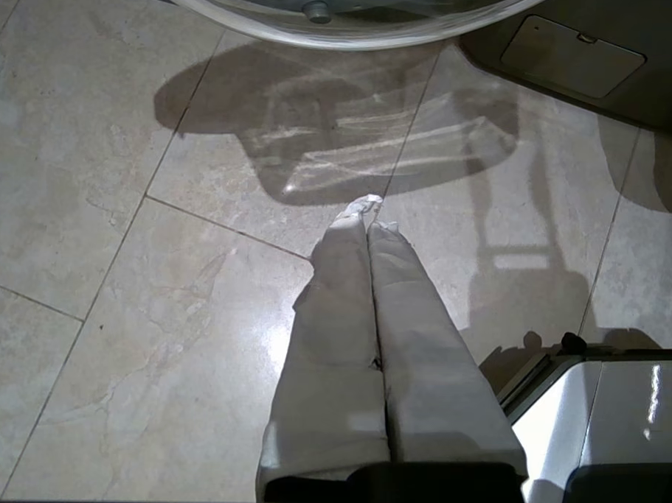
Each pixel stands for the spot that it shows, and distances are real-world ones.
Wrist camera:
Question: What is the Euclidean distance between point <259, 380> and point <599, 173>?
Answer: 598 millimeters

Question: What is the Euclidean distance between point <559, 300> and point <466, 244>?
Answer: 156 millimeters

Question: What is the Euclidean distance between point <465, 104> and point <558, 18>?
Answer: 176 millimeters

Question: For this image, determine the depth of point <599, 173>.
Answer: 749 millimeters

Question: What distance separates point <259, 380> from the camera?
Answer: 674 millimeters

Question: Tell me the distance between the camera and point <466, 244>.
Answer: 721 millimeters

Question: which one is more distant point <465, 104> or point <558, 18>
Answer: point <465, 104>

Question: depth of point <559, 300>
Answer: 710 millimeters

